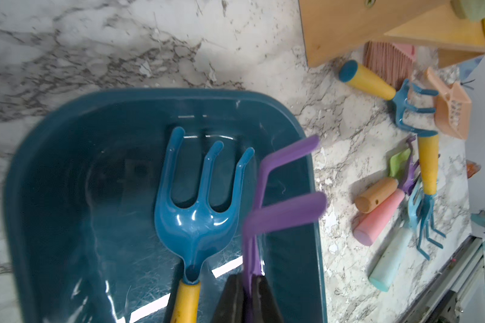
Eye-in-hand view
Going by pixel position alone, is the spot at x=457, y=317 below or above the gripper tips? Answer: below
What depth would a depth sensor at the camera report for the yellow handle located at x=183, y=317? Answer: 16 cm
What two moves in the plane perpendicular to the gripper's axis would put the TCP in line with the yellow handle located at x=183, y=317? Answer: 5 cm left, then 8 cm down
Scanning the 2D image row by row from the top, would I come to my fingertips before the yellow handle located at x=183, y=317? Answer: yes
